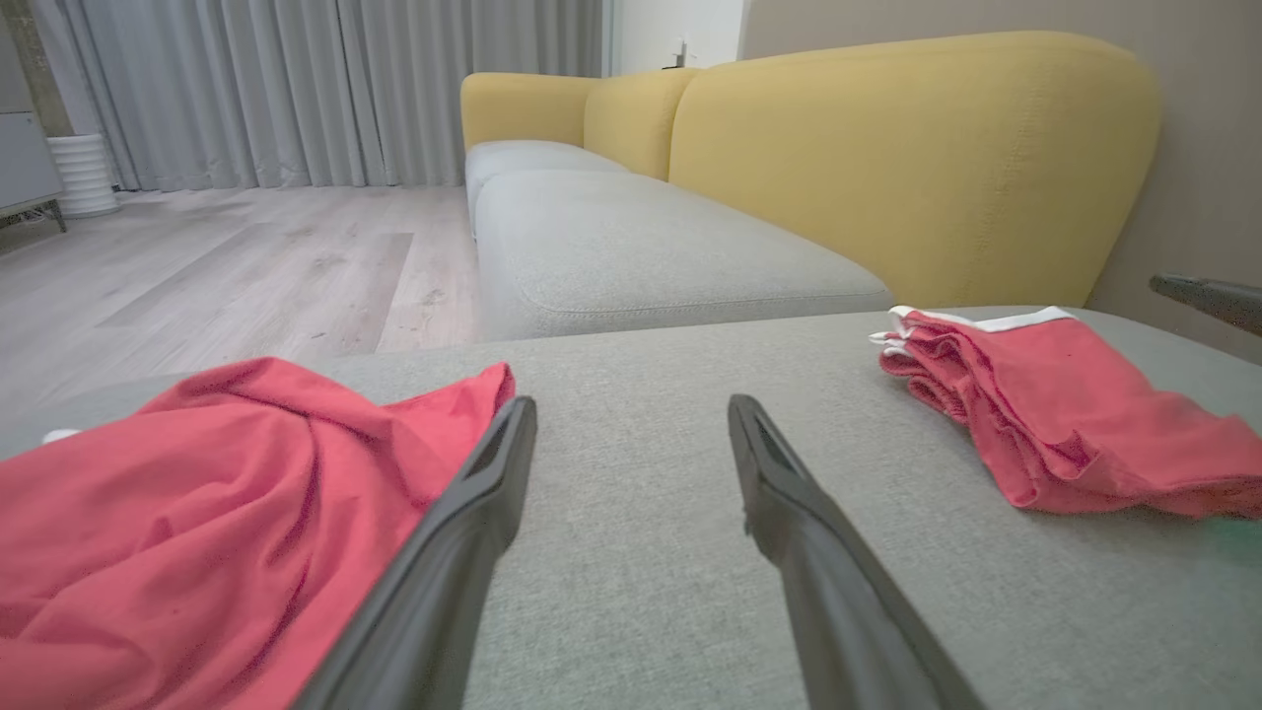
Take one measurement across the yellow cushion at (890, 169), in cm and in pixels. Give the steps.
Real size ≈ 110.2 cm
Opposite edges: (669, 171), (1147, 168)
Size in the image = √((1147 - 669)² + (171 - 168)²) = 478 px
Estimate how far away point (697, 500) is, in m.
0.217
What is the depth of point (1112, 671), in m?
0.158
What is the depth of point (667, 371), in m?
0.326
